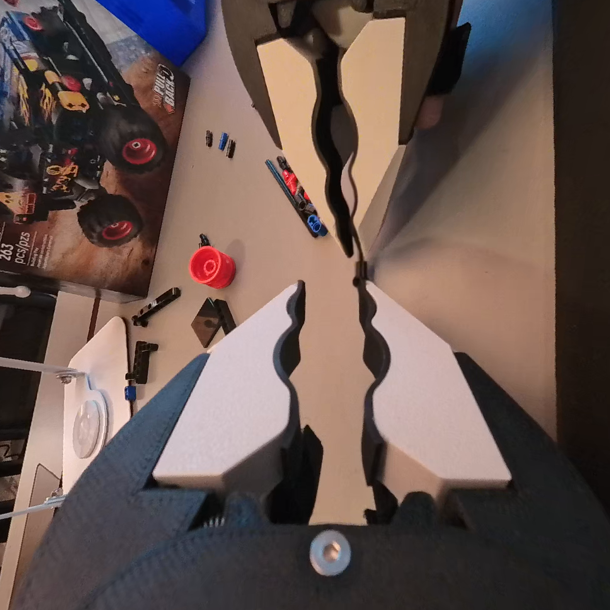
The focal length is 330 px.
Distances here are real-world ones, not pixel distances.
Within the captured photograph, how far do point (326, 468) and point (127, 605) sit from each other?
0.536 feet

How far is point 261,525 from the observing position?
0.054 metres

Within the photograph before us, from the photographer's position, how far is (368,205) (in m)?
0.160

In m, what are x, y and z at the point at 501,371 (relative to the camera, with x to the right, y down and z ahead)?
(0.091, 0.030, 0.143)

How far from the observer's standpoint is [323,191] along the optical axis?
16.8 cm

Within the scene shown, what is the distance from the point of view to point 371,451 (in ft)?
0.231

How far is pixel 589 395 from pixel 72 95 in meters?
0.429

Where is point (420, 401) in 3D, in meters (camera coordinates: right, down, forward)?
(0.028, 0.023, 0.075)

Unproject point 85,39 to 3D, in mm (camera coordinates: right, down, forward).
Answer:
(-193, -237, 331)

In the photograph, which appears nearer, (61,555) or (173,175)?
(61,555)

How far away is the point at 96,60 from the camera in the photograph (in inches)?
13.27

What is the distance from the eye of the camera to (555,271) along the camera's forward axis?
13.8 centimetres

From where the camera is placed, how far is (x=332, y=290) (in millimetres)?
217

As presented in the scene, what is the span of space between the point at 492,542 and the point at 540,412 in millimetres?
107

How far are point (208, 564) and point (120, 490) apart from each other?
0.025 meters

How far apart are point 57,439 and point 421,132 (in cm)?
55.6

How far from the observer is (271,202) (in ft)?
0.900

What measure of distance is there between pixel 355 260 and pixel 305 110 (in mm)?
87

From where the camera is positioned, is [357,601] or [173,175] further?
[173,175]

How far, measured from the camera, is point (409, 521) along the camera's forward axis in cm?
5.3
